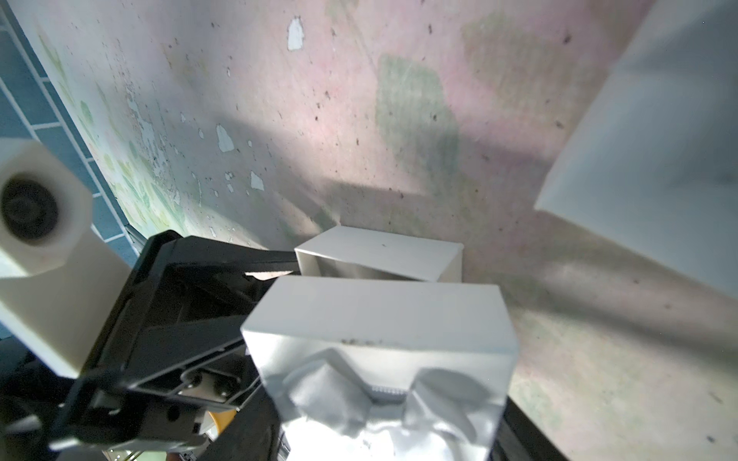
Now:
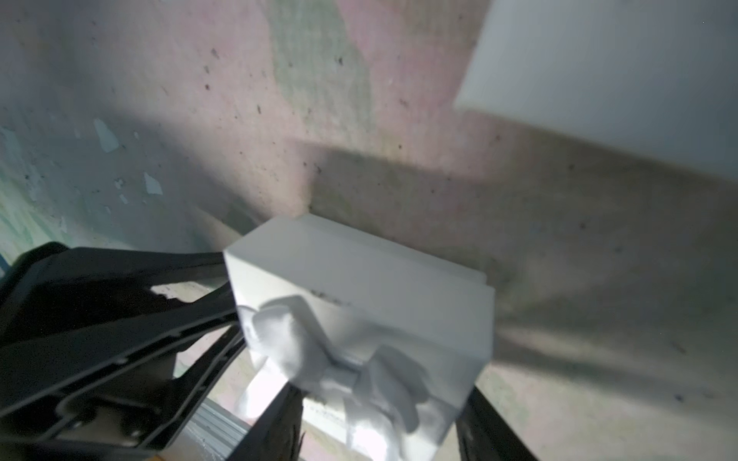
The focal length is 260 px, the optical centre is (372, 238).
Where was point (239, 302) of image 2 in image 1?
moved
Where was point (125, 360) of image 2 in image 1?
moved
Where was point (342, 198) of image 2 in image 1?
[418, 220]
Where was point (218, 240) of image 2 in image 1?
[304, 232]
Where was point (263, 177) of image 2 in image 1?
[352, 192]
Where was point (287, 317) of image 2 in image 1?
moved
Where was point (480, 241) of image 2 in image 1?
[538, 276]
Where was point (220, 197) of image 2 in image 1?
[312, 201]
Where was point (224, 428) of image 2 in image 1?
hidden
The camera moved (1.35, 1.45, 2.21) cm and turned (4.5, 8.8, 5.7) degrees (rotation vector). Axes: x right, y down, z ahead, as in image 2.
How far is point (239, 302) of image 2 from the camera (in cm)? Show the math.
In image 1: it moved, so can't triangulate
Depth ≈ 8.3 cm
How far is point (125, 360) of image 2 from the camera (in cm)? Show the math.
In image 1: it moved, so can't triangulate
Depth ≈ 9.0 cm
